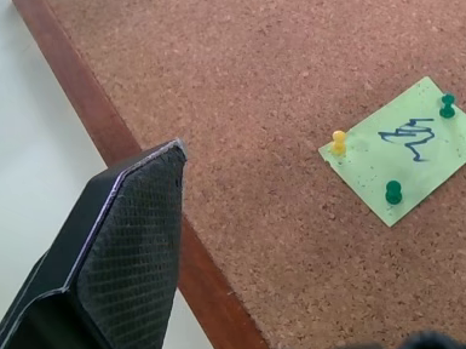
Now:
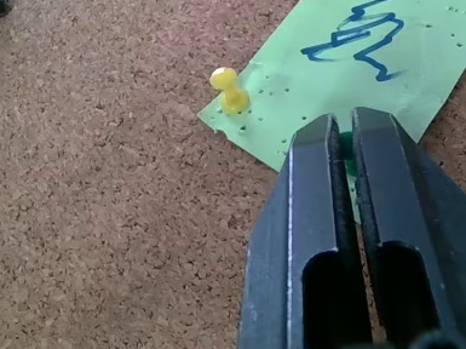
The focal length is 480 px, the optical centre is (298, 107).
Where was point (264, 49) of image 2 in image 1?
[359, 125]
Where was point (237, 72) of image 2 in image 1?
[344, 133]
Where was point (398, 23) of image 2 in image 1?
[432, 134]
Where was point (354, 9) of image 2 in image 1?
[410, 119]
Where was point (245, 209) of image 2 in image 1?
[332, 202]
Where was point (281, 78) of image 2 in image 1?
[364, 143]
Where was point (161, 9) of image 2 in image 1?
[306, 84]
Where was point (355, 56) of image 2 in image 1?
[405, 144]
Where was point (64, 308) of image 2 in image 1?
[233, 223]
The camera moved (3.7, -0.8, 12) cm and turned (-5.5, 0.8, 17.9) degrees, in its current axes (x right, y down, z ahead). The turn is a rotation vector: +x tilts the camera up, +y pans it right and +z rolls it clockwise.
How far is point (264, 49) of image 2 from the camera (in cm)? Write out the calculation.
In image 1: (359, 125)
Lens distortion: small
Corrected for the turn = (359, 125) rotated by (5.5, -0.8, -17.9) degrees = (348, 61)
Parallax in x = 348 − 264 = 84 px
Pixels from centre = 348 − 298 = 50 px
Depth = (focal length × move right − pixels from centre × move ahead) / parallax = (480 × 3.7 − 50 × 12) / 84 = (1776 − 600) / 84 = 1176 / 84 = 14.0 cm
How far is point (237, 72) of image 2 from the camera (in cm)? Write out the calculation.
In image 1: (344, 133)
Lens distortion: small
Corrected for the turn = (344, 133) rotated by (5.5, -0.8, -17.9) degrees = (336, 73)
Parallax in x = 336 − 237 = 99 px
Pixels from centre = 336 − 298 = 38 px
Depth = (focal length × move right − pixels from centre × move ahead) / parallax = (480 × 3.7 − 38 × 12) / 99 = (1776 − 456) / 99 = 1320 / 99 = 13.3 cm
